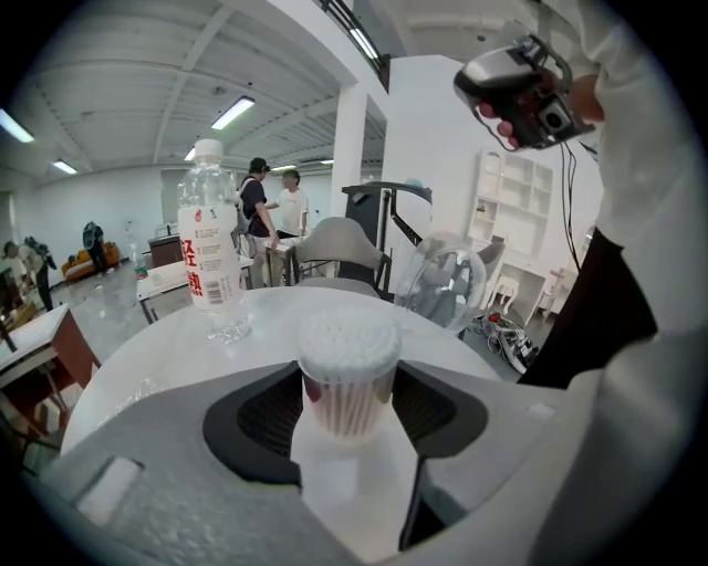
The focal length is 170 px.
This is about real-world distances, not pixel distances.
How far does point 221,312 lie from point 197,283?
4.3 centimetres

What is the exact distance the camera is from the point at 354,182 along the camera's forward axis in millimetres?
1727

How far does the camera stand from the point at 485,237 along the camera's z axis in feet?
5.684

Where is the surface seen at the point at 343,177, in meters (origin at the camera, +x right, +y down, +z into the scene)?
(-0.065, -1.127, 1.673)

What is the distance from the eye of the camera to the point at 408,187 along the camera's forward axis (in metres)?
1.084

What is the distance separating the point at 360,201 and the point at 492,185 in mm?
1762

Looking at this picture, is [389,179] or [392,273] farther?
[389,179]

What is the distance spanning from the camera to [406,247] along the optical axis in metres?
1.189

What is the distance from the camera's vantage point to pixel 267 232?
1587 millimetres

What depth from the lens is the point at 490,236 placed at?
1.687 metres

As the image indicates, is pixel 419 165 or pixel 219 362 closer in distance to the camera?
pixel 219 362

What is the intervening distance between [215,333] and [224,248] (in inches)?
4.41

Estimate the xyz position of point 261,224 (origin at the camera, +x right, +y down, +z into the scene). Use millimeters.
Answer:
(-878, -549, 1522)

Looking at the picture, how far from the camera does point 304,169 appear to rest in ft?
16.064

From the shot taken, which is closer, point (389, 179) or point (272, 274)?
point (272, 274)

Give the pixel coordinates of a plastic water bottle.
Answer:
(209,261)

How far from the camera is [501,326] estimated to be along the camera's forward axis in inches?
47.67

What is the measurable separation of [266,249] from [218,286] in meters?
1.643

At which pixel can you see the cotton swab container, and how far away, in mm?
(349,383), 79 mm
